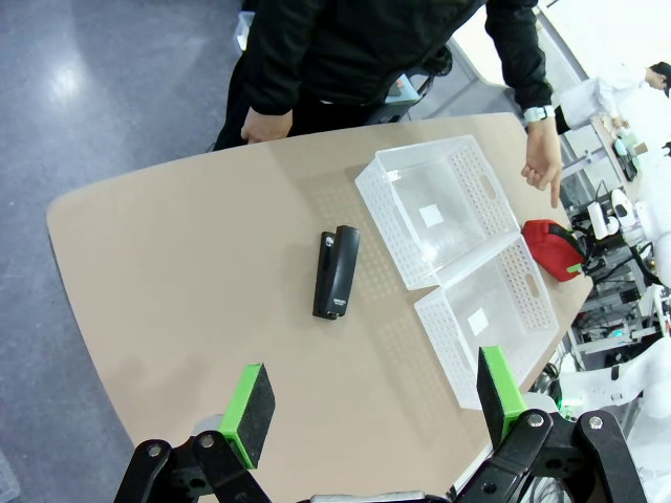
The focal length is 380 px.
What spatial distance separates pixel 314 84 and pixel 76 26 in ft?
5.111

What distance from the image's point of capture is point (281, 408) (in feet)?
1.367

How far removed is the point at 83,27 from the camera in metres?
1.275

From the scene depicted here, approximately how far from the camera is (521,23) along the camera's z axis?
526 millimetres

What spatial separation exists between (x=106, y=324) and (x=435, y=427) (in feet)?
1.545

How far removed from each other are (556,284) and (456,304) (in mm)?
422

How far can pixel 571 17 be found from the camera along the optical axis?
2.687m

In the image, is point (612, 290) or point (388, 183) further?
point (612, 290)

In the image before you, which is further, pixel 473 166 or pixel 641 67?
pixel 641 67

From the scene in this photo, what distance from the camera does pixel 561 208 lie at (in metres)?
1.011

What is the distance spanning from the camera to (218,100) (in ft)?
5.078

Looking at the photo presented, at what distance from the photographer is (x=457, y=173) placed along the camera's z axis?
72.7 centimetres

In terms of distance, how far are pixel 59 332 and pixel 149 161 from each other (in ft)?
2.347

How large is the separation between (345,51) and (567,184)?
3.184 m

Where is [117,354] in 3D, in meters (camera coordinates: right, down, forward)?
(-0.227, 0.101, 0.341)

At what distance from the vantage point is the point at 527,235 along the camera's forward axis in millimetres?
794

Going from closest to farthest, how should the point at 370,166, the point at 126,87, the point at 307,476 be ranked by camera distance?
the point at 307,476, the point at 370,166, the point at 126,87

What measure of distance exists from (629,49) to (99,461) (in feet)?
14.996

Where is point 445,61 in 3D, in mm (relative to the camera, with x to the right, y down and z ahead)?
(566, -1024, 1754)

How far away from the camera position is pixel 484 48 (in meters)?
1.113

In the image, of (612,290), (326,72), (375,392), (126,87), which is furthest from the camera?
(612,290)

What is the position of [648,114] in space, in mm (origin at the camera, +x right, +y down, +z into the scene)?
(2881, -1317, 2477)

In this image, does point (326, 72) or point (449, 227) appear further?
point (449, 227)
